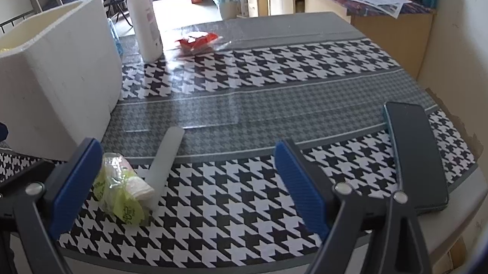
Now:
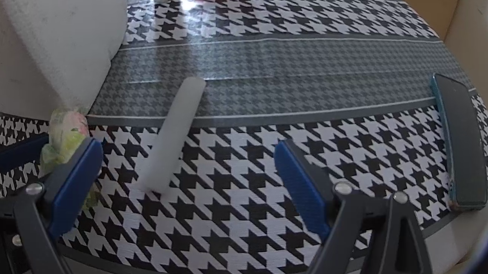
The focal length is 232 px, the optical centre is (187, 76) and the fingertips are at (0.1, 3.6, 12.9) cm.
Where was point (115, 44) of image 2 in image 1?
[113, 100]
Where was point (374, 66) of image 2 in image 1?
[327, 105]
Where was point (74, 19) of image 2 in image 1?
[84, 83]
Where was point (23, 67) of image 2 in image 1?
[47, 120]
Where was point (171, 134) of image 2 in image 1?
[159, 168]
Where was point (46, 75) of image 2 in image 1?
[67, 127]
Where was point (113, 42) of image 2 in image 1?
[111, 99]
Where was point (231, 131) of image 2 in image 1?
[203, 165]
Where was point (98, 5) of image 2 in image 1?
[99, 70]
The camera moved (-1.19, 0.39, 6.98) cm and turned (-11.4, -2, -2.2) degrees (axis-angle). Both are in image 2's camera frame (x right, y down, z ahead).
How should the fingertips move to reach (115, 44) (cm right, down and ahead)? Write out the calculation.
Match in image 1: (113, 100)
Lens distortion: small
With the camera's turn undone = (113, 100) rotated by (11.4, 2, 2.2) degrees = (122, 51)
Shift in x = 122 − 115 = 7 px, too small to triangulate
Depth by eye ≈ 27.1 cm
Right of the camera ≈ -8.8 cm
Down from the camera ≈ -3.9 cm
Offset = (right, down, depth) − fingertips = (-8.8, -3.9, 27.1) − (0.1, 3.6, 12.9) = (-8.9, -7.5, 14.2) cm
Between the fingers? no
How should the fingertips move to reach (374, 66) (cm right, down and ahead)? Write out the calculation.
Match in image 1: (327, 105)
Lens distortion: too large to triangulate
Depth by eye ≈ 19.4 cm
Right of the camera ≈ 20.6 cm
Down from the camera ≈ -1.1 cm
Offset = (right, down, depth) − fingertips = (20.6, -1.1, 19.4) − (0.1, 3.6, 12.9) = (20.5, -4.7, 6.5) cm
Between the fingers? no
